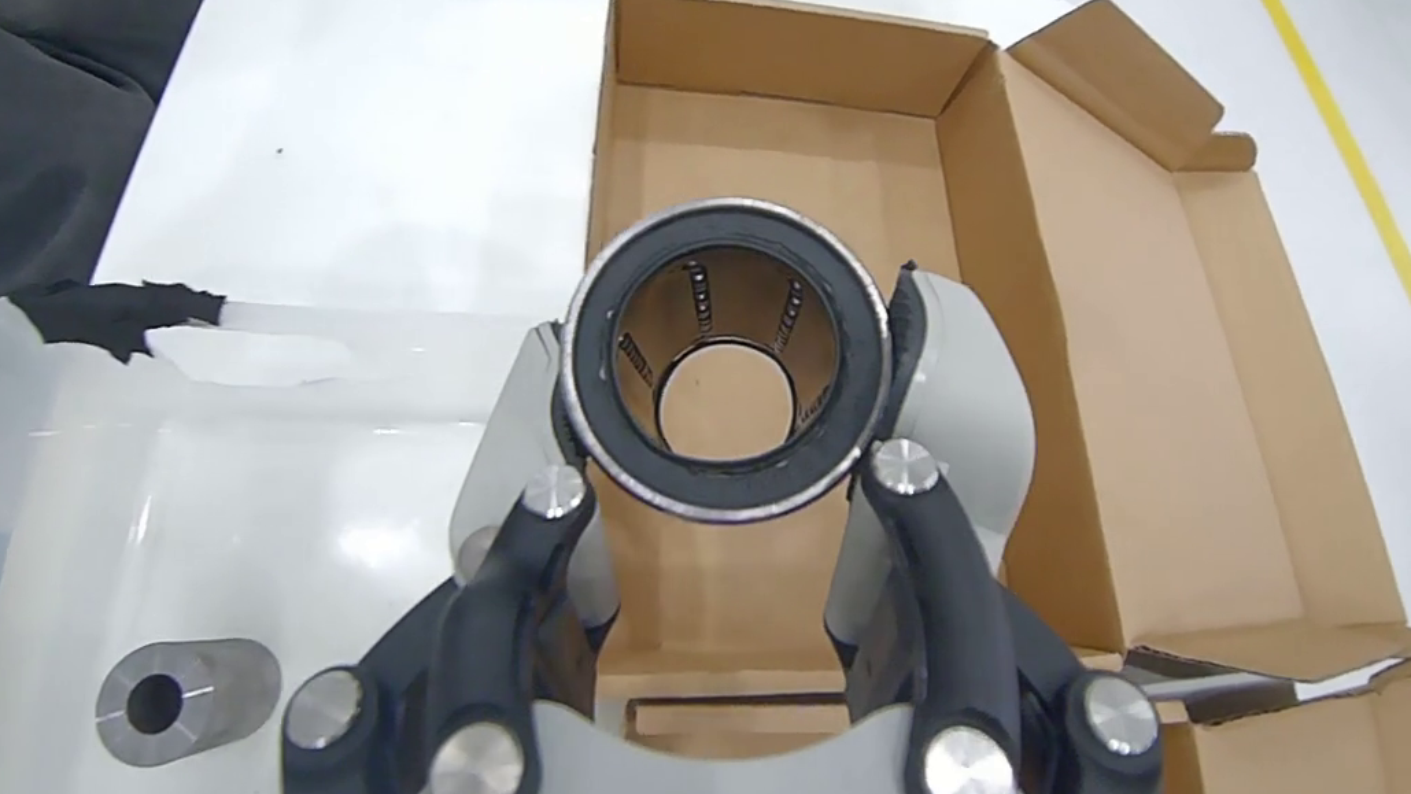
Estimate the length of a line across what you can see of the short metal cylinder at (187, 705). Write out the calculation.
True span: about 3.6 cm
Opposite edges: (184, 641), (191, 755)
Span in pixels = sqrt((191 - 184)^2 + (755 - 641)^2) = 114 px
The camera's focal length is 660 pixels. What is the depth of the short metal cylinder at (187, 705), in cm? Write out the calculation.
Distance from the camera = focal length * true span / span in pixels = 660 * 3.6 / 114 = 20.8 cm
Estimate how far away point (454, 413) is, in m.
0.293
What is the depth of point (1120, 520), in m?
0.270
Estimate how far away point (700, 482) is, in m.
0.102
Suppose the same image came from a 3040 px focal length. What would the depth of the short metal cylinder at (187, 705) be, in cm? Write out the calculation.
Distance from the camera = focal length * true span / span in pixels = 3040 * 3.6 / 114 = 96.0 cm
